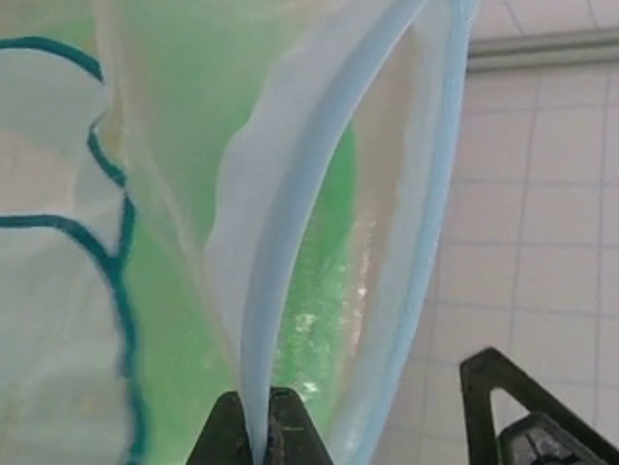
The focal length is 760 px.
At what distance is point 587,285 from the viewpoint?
32.46 inches

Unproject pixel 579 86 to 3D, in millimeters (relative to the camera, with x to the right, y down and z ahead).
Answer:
(309, -169, 885)

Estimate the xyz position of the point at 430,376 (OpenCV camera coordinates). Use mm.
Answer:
(132, 158, 869)

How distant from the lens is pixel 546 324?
2.731ft

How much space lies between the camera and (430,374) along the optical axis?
870 mm

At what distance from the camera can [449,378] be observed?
86.0 cm

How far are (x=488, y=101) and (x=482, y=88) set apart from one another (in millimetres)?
21

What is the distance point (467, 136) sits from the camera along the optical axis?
3.056 feet

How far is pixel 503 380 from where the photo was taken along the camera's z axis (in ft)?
0.935

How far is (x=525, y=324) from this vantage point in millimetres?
841

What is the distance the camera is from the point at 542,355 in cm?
82.5
